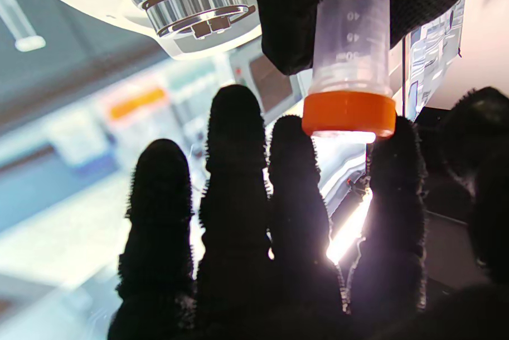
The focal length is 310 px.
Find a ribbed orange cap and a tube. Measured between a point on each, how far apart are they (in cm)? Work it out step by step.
Ribbed orange cap: pixel (349, 114), depth ≈ 10.2 cm
Tube: pixel (353, 34), depth ≈ 10.5 cm
Gap across the image ≈ 2.8 cm
Depth gap = 10.5 − 10.2 = 0.3 cm
Straight-line distance = √(gap across the image² + depth gap²) = √(2.8² + 0.3²) = 2.8 cm
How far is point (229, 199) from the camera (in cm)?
8.3
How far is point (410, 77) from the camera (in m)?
1.766
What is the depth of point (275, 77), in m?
0.961
